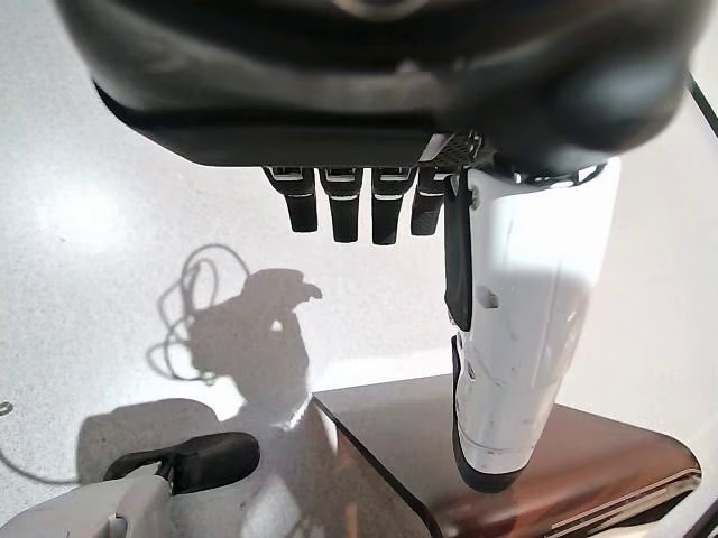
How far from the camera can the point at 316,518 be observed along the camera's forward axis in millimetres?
500

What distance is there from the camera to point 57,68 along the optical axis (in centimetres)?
57.0

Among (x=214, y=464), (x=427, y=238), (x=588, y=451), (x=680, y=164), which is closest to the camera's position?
(x=588, y=451)

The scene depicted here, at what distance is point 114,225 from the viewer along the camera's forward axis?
0.53m

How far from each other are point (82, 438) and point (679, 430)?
3.609 ft

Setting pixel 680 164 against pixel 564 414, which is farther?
pixel 680 164

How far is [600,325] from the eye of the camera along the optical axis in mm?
796

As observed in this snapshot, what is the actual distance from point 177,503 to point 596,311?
84.8 cm

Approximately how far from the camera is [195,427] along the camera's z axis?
485 mm

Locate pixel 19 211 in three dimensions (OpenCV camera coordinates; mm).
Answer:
(-478, -73, 496)

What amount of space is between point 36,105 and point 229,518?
0.66 meters

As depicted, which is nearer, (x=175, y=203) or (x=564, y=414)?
(x=564, y=414)

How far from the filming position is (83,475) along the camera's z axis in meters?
0.43

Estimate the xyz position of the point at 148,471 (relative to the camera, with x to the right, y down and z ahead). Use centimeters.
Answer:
(-24.5, 23.3, 40.5)

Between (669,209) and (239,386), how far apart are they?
1189 millimetres

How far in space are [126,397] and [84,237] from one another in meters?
0.23

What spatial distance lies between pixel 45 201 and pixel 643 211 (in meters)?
1.28

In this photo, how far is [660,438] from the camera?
31.9 cm

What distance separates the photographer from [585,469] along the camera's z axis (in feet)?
0.92

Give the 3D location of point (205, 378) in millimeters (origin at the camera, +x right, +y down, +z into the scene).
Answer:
(-226, 160, 507)

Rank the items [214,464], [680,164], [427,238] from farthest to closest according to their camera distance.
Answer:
1. [680,164]
2. [427,238]
3. [214,464]

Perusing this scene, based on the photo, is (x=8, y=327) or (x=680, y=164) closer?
(x=8, y=327)

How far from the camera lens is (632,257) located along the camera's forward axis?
897 millimetres
